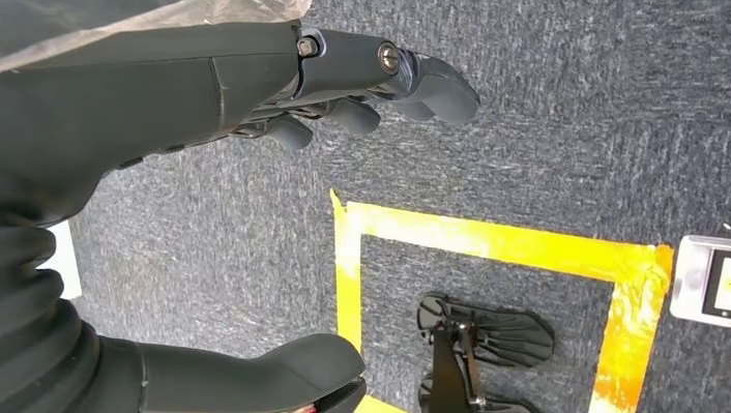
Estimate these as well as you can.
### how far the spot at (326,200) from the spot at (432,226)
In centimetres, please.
That's roughly 24.5 cm.

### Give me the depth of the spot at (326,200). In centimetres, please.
It's roughly 94.4 cm from the lens.

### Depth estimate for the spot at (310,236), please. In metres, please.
It's about 0.997 m away.

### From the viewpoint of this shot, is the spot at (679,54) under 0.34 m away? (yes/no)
No

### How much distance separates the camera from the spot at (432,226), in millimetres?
The depth is 817 mm.

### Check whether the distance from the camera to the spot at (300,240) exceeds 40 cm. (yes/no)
Yes

